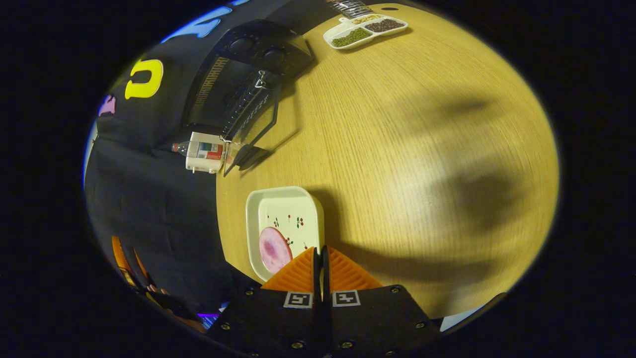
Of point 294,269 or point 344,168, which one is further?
point 344,168

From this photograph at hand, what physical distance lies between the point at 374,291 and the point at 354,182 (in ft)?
0.378

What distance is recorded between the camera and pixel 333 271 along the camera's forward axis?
97 millimetres

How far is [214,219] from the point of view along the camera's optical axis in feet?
2.871

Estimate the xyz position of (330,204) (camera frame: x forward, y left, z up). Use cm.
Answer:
(17.5, -1.3, -2.7)

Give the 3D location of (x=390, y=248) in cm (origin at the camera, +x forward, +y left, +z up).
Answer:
(12.2, -6.5, -6.8)

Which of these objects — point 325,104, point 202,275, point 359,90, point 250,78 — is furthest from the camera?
point 202,275

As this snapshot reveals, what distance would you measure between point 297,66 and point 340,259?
32.1 centimetres

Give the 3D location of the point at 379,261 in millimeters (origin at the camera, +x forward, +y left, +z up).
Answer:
(127, -58, -85)

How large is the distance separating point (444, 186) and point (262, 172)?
11.34 inches

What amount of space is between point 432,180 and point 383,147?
0.185ft

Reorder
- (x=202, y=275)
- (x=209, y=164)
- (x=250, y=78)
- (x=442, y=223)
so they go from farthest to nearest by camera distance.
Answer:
(x=202, y=275) > (x=209, y=164) > (x=250, y=78) > (x=442, y=223)

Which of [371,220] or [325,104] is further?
[325,104]

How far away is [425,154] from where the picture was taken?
10.8 cm

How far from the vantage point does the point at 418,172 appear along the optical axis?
0.369ft

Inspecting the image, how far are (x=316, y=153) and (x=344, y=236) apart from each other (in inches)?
4.58

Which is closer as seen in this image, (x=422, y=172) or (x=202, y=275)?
(x=422, y=172)

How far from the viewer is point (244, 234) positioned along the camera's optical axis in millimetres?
355

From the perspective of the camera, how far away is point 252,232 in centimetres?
22.3

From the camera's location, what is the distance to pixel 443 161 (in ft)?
0.318

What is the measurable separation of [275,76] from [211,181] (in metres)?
0.993

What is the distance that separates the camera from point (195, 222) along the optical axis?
2.494 ft

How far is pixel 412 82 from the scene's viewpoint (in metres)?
0.109
